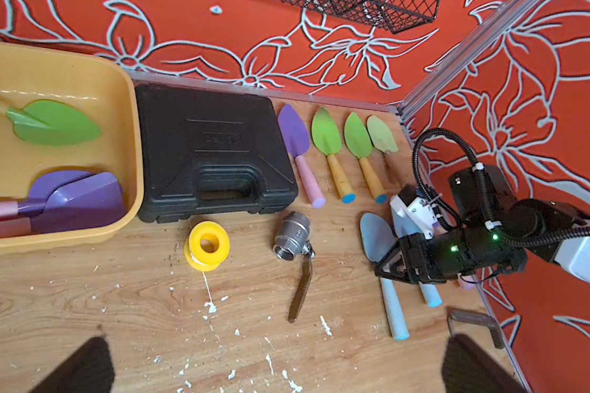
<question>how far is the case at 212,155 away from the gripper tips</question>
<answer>Around 423 millimetres</answer>
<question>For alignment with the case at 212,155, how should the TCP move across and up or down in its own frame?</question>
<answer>88 millimetres left and 142 millimetres down</answer>
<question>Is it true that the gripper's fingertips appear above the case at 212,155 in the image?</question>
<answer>No</answer>
